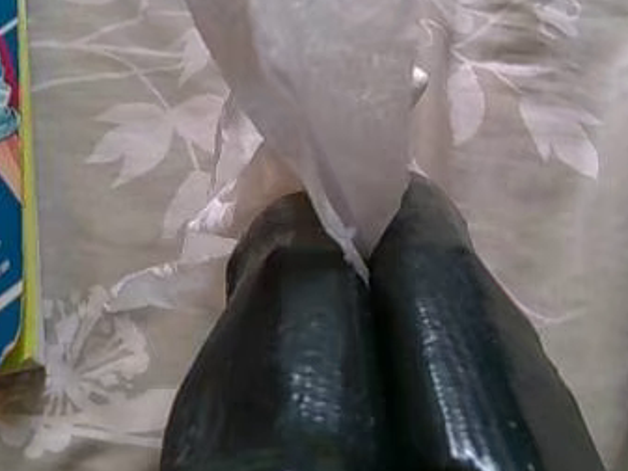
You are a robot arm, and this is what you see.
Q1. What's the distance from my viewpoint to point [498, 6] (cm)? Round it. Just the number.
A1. 33

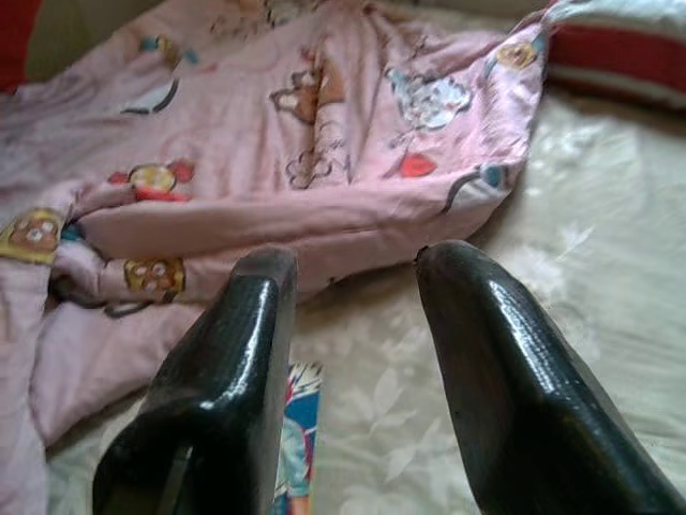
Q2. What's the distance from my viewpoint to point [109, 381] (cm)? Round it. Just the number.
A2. 39

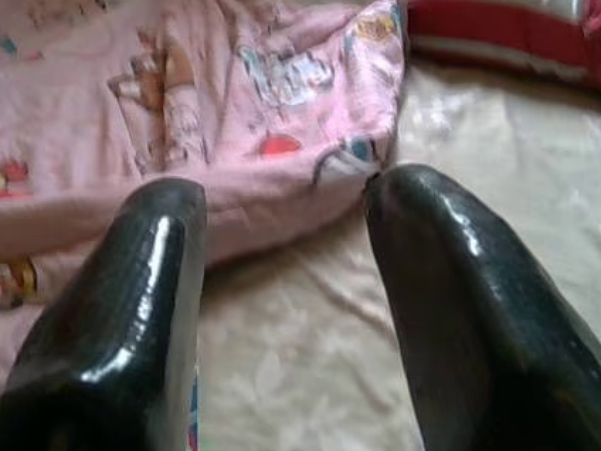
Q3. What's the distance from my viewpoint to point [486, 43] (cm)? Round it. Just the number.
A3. 102

